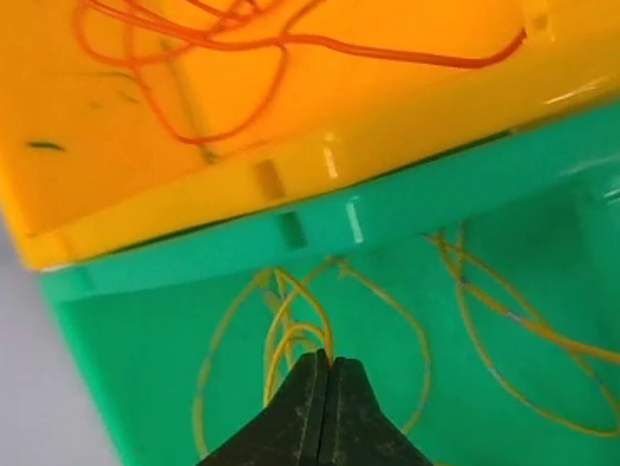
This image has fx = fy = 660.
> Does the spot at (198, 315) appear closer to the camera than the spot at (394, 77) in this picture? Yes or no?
No
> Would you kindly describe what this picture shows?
A black gripper reaches into a green bin holding thin yellow strands, beside an orange bin holding red strands.
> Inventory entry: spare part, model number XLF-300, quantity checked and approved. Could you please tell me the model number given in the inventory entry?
The model number is XLF-300.
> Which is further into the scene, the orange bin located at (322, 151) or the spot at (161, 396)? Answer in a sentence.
The farther one is the spot at (161, 396).
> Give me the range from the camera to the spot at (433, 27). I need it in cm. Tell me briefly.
16.5 cm, roughly.
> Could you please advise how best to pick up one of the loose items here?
Pinch gently and lift slowly to avoid tangling
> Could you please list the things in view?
Orange bin, green bin, red and yellow strands, black gripper
